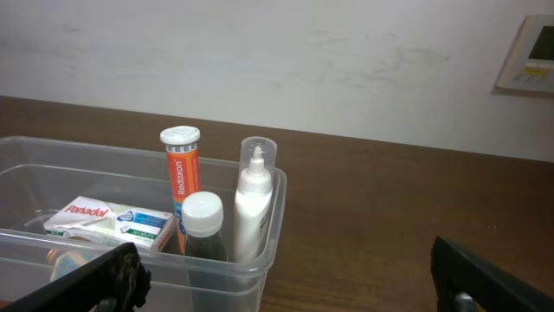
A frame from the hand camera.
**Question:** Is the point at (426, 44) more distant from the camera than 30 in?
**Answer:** No

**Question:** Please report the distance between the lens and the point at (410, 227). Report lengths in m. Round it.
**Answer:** Close to 0.37 m.

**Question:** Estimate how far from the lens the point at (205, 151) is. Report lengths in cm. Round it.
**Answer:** I'd say 52 cm.

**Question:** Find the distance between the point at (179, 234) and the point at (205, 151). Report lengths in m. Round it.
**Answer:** That's roughly 0.25 m.

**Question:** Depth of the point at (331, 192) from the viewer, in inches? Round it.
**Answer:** Maybe 17 in.

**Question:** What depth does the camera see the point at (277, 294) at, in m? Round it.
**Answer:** Somewhere near 0.28 m.

